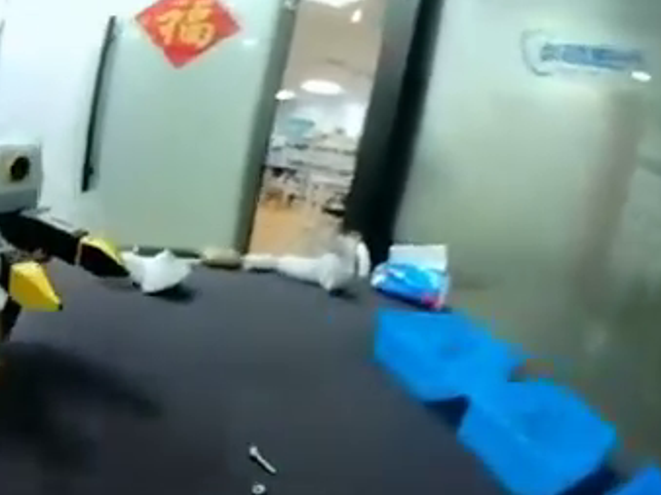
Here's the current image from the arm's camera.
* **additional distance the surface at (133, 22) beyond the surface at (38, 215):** 1.11 metres
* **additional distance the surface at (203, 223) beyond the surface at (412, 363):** 1.34 metres
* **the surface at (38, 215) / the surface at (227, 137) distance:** 1.47 metres
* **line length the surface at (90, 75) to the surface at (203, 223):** 0.85 metres
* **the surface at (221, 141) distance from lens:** 1.71 metres
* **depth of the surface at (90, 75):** 1.42 metres
